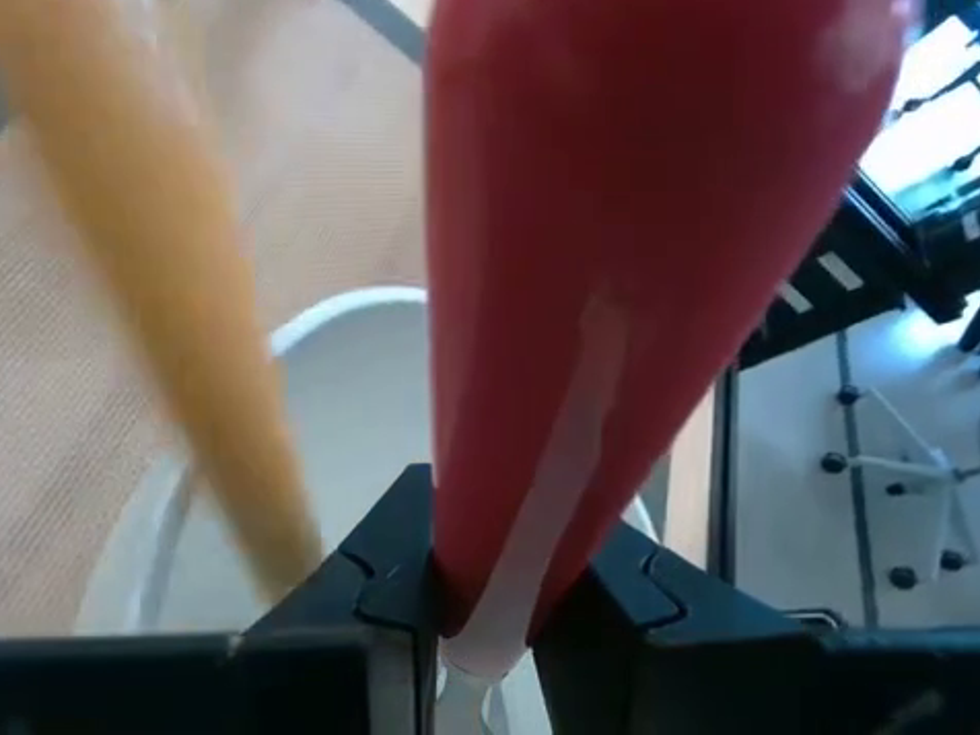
Question: If a tape measure were stretched from the yellow-orange utensil @ (157,303) to the red utensil @ (631,221), which way would it unroll in the image, left or right?
a. right b. left
Answer: a

Question: If the red utensil @ (631,221) and the yellow-orange utensil @ (157,303) were lined up directly in front of the lens without changing how far each is from it, which would stay fully visible, the yellow-orange utensil @ (157,303) or the red utensil @ (631,221)?
a. the yellow-orange utensil b. the red utensil
Answer: b

Question: If a depth cutoff kept only the closer of the red utensil @ (631,221) and the yellow-orange utensil @ (157,303), would the red utensil @ (631,221) be kept?
a. no b. yes
Answer: b

Question: From the camera's view, would pushing the yellow-orange utensil @ (157,303) on its right side make it slide toward the red utensil @ (631,221)?
a. no b. yes
Answer: a

